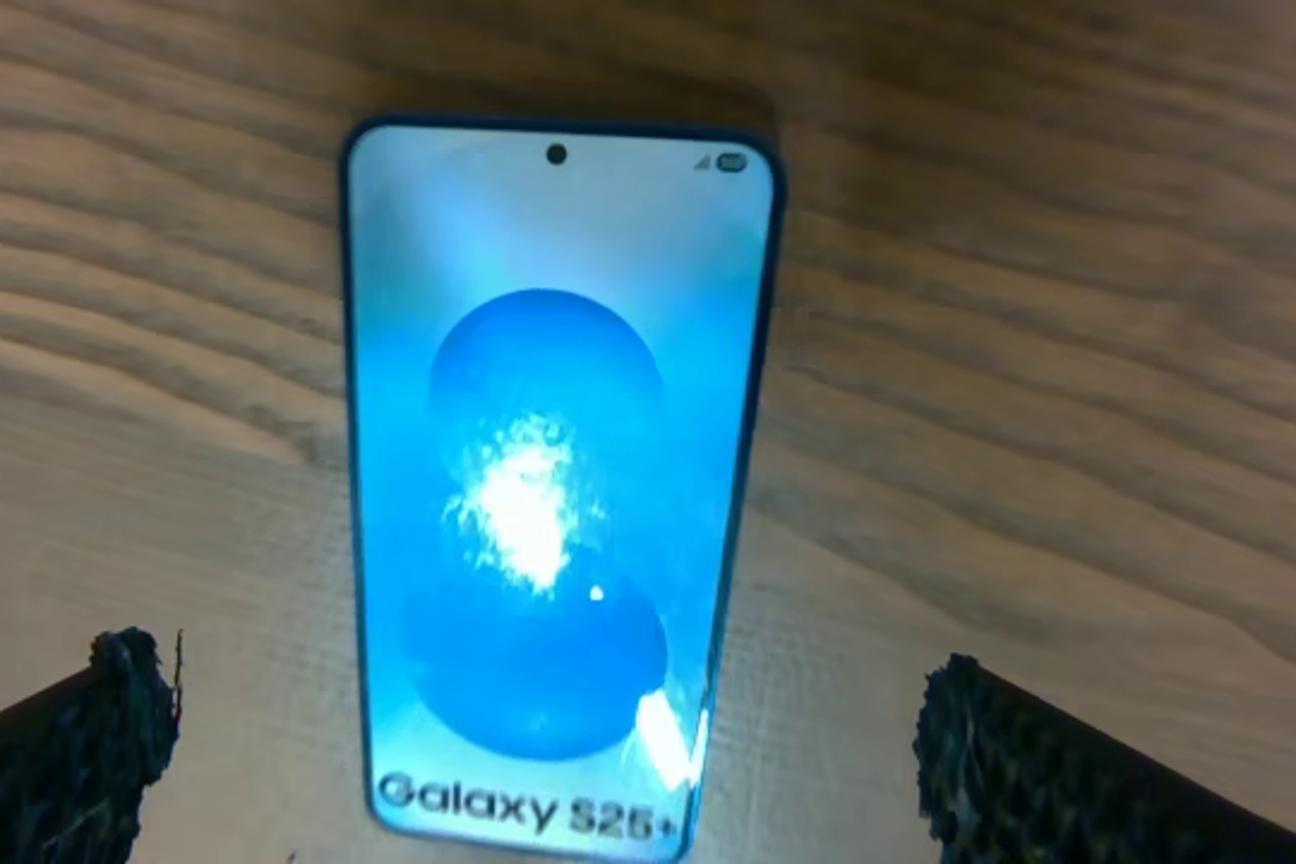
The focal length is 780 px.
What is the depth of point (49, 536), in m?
0.174
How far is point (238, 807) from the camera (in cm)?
19.5
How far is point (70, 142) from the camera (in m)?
0.144
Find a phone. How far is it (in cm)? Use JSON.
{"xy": [558, 243], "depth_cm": 13.1}
